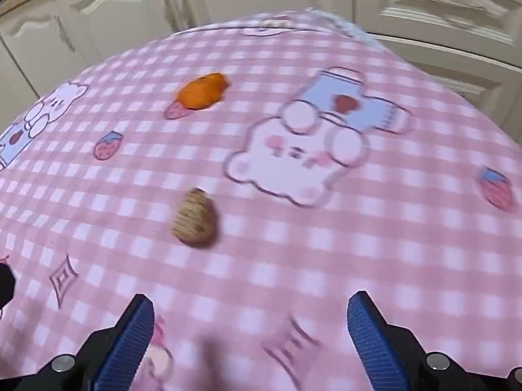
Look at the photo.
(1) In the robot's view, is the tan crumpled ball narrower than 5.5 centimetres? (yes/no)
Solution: yes
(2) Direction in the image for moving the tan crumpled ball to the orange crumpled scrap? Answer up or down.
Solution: up
